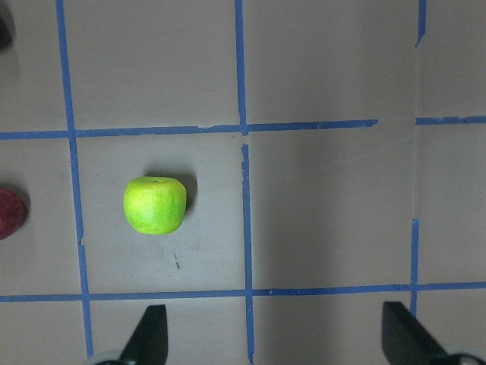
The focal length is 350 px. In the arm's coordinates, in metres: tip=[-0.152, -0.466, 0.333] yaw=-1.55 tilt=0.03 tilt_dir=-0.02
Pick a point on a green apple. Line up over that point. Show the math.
Green apple: pixel (154, 201)
Spot straight below the gripper: (255, 205)
Gap right in the picture ~ -0.122 m
Gap up in the picture ~ 0.019 m
Picture right, in the arm's axes = (cos(yaw), sin(yaw)) = (cos(-1.55), sin(-1.55)) = (0.021, -1.000)
Picture up, in the arm's axes = (-sin(yaw), cos(yaw)) = (1.000, 0.021)
Move = gap right * picture right + gap up * picture up = -0.122 * (0.021, -1.000) + 0.019 * (1.000, 0.021) = (0.016, 0.122) m
Goal = tip + move = (-0.152, -0.466) + (0.016, 0.122) = (-0.136, -0.344) m
Distance to move = sqrt(0.016**2 + 0.122**2) = 0.123 m
Lined up before the move (within 0.02 m)? 0.123 >= 0.02, so no
